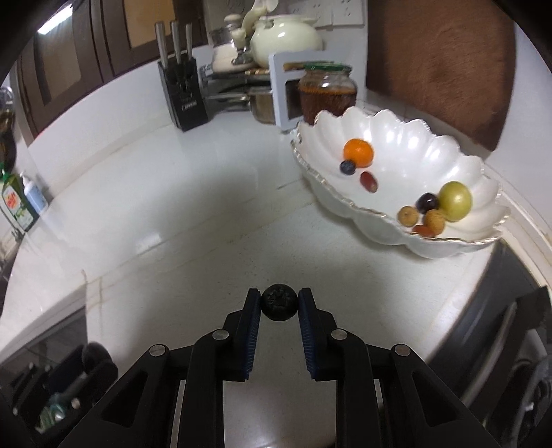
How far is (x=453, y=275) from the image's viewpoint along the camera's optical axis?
0.165 m

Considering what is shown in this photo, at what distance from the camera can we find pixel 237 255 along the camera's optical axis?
209 millimetres

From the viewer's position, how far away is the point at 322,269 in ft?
0.626

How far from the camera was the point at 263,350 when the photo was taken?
14.8 centimetres

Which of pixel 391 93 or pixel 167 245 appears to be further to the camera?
pixel 391 93

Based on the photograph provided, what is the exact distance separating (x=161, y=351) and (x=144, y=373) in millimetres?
13

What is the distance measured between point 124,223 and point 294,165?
0.280 meters

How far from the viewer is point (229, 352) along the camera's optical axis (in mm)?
72

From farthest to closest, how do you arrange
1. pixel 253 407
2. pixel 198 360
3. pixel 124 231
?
pixel 124 231, pixel 253 407, pixel 198 360

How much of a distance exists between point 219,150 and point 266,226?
230 millimetres

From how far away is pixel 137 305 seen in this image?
17.7 cm

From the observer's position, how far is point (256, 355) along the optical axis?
0.145 meters

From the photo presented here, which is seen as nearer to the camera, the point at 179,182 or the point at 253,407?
the point at 253,407

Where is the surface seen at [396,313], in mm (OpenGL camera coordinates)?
(100, -65, -154)

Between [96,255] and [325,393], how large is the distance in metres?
0.336

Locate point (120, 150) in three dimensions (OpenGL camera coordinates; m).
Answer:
(-0.534, 0.292, -0.525)

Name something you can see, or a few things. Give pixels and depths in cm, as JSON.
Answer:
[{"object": "knife block", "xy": [183, 93], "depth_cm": 41.8}, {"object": "scalloped white bowl", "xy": [407, 138], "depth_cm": 27.7}, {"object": "white kitchen worktop", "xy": [193, 220], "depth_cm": 25.0}, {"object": "blueberry", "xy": [279, 306], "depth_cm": 11.5}]

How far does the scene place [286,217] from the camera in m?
0.238
